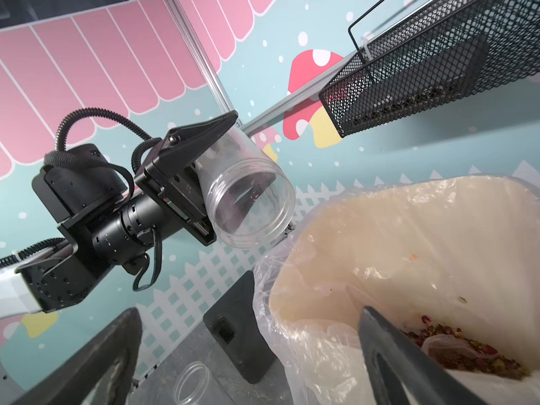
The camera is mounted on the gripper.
From the viewpoint of this photo, the surface at column 105, row 194 is 22.4 centimeters away.
The depth of the surface at column 463, row 242 is 28.2 centimeters.
From the viewpoint of this photo, the surface at column 518, row 143 is 40.8 centimeters away.
Seen from the camera, the dried flower tea at column 457, row 350 lies at a depth of 33.4 centimeters.
The depth at the surface at column 76, row 160 is 20.3 centimeters.
The surface at column 111, row 338 has a depth from the camera of 7.3 centimeters.
From the lens, the surface at column 429, row 90 is about 29.1 centimeters away.
The dried flower tea at column 457, row 350 lies at a distance from the surface at column 105, row 194 of about 48.0 centimeters.
